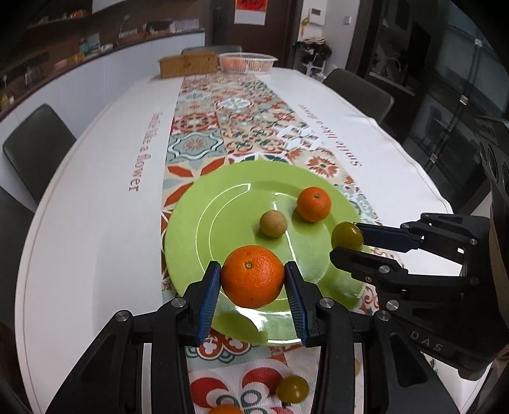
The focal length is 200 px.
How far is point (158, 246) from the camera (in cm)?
19.8
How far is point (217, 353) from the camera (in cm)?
14.0
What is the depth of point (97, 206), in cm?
22.2
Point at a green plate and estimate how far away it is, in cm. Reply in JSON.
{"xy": [204, 229], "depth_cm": 20.3}
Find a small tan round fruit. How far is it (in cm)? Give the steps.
Pixel: (273, 224)
Edges: (259, 222), (287, 225)
Apparent size = sqrt((287 - 259)^2 + (225 - 222)^2) = 28 px
Actual size ≈ 2.9 cm
Depth = focal length * actual size / apparent size = 200 * 2.9 / 28 = 20.7 cm
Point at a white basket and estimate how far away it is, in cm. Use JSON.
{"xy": [247, 62], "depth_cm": 65.1}
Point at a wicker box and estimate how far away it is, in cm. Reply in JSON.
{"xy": [188, 65], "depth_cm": 61.7}
